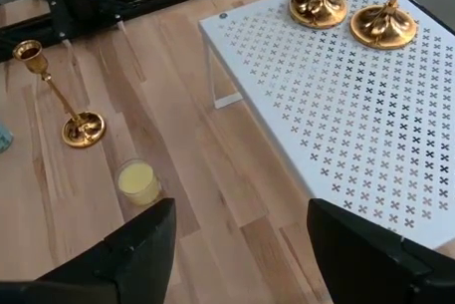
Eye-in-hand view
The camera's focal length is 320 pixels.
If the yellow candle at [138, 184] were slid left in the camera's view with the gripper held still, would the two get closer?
No
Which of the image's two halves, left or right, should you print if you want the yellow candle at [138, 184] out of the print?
Right
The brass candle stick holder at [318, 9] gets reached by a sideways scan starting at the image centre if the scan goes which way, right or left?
Right
